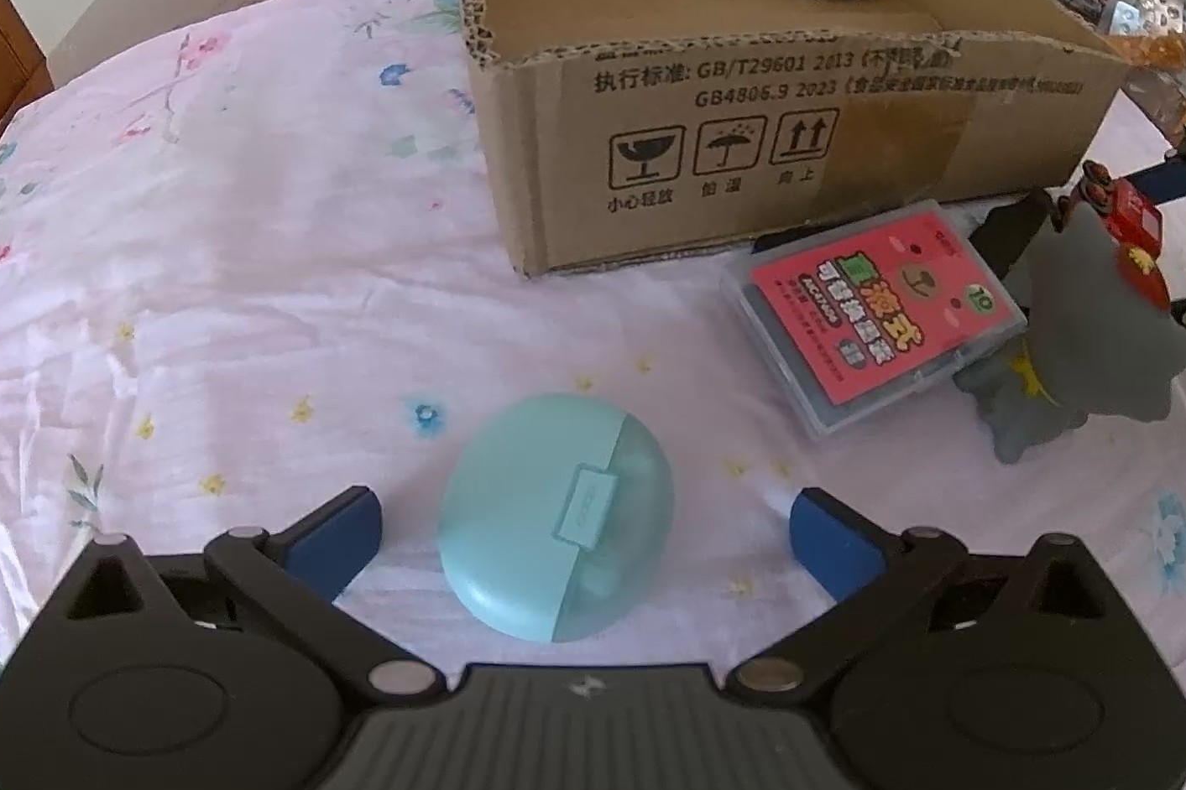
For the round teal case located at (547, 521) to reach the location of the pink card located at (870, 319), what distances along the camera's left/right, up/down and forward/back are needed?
right: 3.3 inches, up: 1.7 inches, forward: 1.2 inches
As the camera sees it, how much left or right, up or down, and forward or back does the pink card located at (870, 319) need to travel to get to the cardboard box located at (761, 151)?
left: 1.1 inches, up: 1.8 inches, forward: 0.3 inches
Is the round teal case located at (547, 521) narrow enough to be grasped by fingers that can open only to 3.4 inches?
yes
